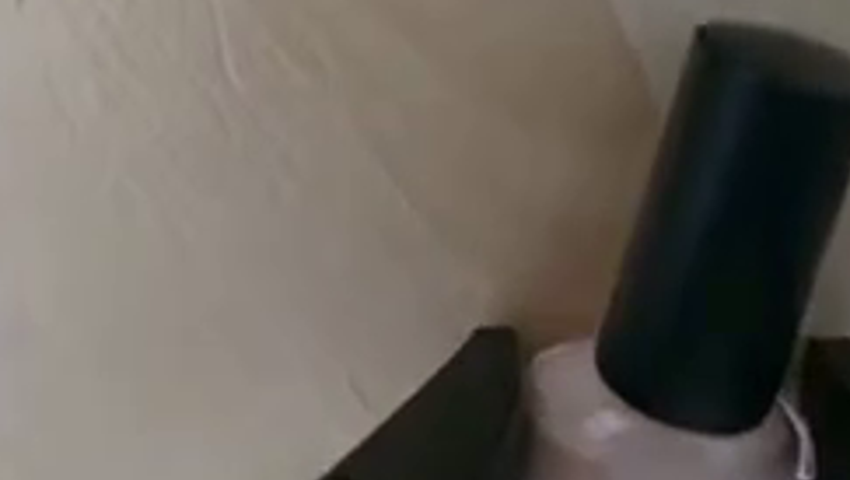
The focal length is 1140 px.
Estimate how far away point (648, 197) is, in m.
0.091
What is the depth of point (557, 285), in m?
0.101
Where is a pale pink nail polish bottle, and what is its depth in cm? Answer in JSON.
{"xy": [673, 457], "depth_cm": 9.3}
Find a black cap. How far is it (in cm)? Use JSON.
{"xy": [774, 103], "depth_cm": 8.3}
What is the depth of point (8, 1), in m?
0.095
